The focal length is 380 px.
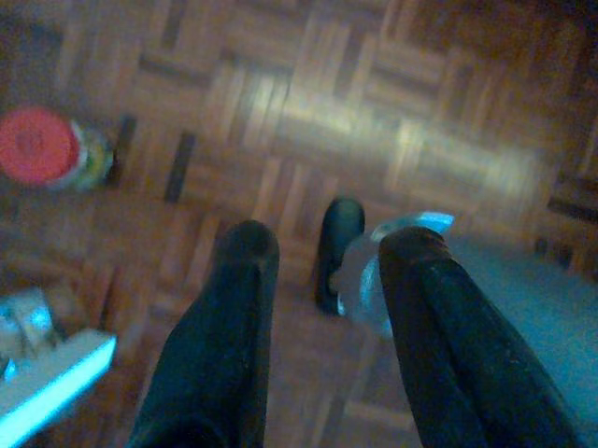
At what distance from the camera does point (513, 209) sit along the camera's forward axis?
656mm

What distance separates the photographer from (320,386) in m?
0.660

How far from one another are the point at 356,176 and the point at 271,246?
557 millimetres

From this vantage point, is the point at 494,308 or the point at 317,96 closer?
the point at 494,308

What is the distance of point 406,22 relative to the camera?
0.628 m

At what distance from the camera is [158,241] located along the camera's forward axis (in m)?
0.624

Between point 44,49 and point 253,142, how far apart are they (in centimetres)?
35.1

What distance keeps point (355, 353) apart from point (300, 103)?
0.437 meters

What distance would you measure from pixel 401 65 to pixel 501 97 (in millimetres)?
185

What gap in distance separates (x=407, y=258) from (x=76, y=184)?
0.545 m

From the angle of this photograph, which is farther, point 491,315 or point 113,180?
point 113,180

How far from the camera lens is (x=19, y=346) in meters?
0.554

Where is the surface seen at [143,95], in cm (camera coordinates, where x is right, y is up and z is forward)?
(-24.7, 20.6, 60.5)

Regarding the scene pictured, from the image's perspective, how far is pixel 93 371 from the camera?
559 millimetres

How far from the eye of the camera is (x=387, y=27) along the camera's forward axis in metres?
0.626

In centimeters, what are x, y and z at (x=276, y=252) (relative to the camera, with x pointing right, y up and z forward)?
(-0.6, -0.7, 9.7)

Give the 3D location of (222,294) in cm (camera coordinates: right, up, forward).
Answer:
(-1.4, -1.3, 6.8)

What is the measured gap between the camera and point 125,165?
2.007ft

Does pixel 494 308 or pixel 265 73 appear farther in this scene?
pixel 265 73

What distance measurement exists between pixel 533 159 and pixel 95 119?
0.738 meters

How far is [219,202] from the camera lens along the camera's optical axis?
62.4 cm
